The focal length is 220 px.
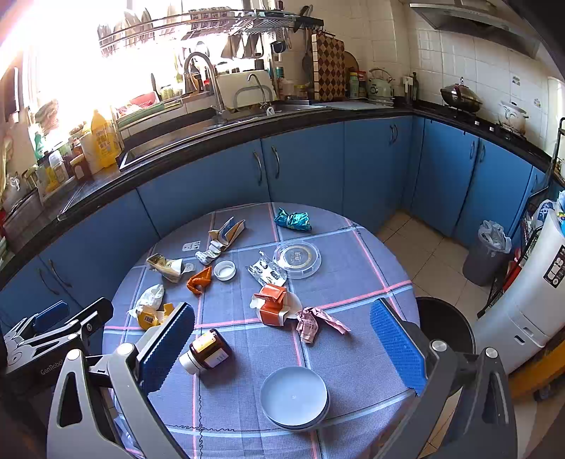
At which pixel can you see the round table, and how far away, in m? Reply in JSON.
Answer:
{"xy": [353, 254], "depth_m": 0.392}

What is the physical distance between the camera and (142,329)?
0.30m

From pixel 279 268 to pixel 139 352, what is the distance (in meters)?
0.33

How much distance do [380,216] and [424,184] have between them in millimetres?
401

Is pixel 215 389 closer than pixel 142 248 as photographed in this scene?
Yes

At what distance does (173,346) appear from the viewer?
0.09m

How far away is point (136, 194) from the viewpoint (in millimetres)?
450

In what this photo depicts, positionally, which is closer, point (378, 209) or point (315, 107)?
point (315, 107)

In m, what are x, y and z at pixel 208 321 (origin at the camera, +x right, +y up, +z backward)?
(-0.118, -0.131, -0.316)

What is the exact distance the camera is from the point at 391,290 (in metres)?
0.32

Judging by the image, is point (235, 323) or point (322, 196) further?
point (322, 196)

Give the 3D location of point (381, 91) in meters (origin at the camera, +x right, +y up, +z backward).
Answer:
(0.689, 1.026, -1.130)

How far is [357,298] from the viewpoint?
1.053 ft

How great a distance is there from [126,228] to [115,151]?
40.3 centimetres

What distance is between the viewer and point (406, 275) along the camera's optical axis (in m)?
0.33

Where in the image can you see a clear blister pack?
(267,270)

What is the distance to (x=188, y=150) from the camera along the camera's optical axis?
487 mm

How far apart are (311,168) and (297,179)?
7.2 centimetres

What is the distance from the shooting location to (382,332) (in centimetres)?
9.6
